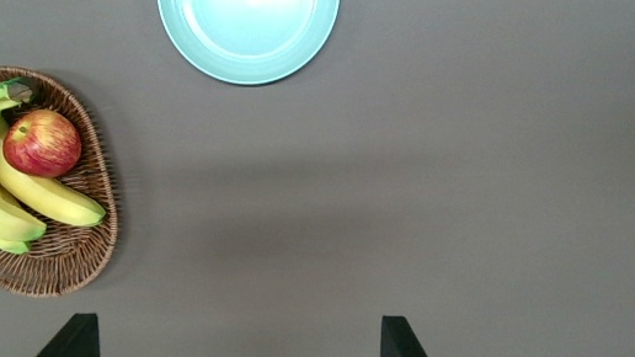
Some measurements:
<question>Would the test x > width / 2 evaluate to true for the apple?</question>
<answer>no</answer>
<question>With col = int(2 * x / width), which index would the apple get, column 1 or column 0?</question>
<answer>column 0</answer>
